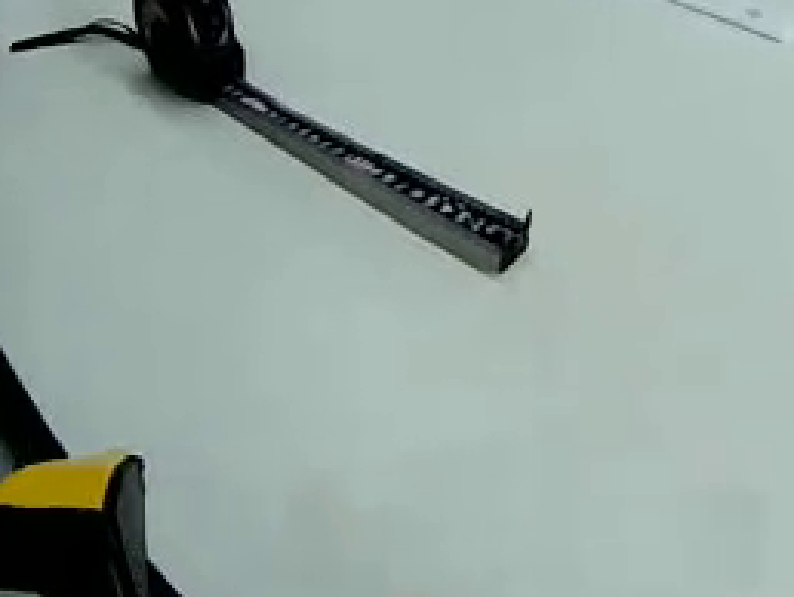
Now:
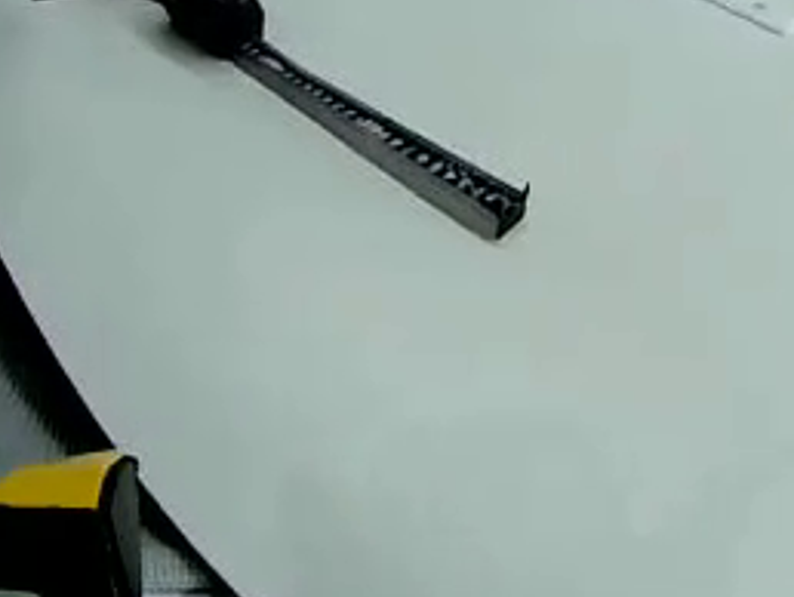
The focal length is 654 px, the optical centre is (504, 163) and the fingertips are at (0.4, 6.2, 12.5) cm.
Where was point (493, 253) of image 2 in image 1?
[494, 286]
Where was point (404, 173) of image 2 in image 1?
[398, 210]
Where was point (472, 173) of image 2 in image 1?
[470, 206]
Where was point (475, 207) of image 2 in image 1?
[475, 240]
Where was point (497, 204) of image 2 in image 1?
[498, 236]
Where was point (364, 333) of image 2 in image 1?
[364, 378]
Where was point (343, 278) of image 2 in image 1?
[339, 322]
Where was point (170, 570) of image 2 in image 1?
out of view
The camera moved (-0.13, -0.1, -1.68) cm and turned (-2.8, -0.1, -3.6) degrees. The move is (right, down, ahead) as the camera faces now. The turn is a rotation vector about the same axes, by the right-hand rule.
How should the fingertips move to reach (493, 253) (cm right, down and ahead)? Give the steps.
In image 1: (494, 286)
Lens distortion: small
With the camera's turn undone = (494, 286) rotated by (2.8, 0.1, 3.6) degrees = (489, 252)
Parallax in x = 489 - 493 = -4 px, too small to triangulate
Depth by eye ≈ 33.0 cm
Right of the camera = (x - centre x) * depth / focal length = (493 - 504) * 33.0 / 654 = -0.6 cm
Down from the camera = (y - centre y) * depth / focal length = (253 - 163) * 33.0 / 654 = 4.5 cm
Offset = (right, down, depth) - fingertips = (-0.6, 4.5, 33.0) - (0.4, 6.2, 12.5) = (-1.0, -1.7, 20.5) cm
Is that point where the fingertips would close? no
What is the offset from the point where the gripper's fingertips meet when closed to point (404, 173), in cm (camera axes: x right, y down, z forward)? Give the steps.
In image 1: (398, 210)
Lens distortion: small
With the camera's turn undone = (398, 210) rotated by (2.8, 0.1, 3.6) degrees = (398, 171)
Parallax in x = 398 - 404 = -6 px, too small to triangulate
Depth by eye ≈ 35.4 cm
Right of the camera = (x - centre x) * depth / focal length = (404 - 504) * 35.4 / 654 = -5.4 cm
Down from the camera = (y - centre y) * depth / focal length = (173 - 163) * 35.4 / 654 = 0.5 cm
Offset = (right, down, depth) - fingertips = (-5.4, 0.5, 35.4) - (0.4, 6.2, 12.5) = (-5.8, -5.7, 22.9) cm
Is that point where the fingertips would close? no
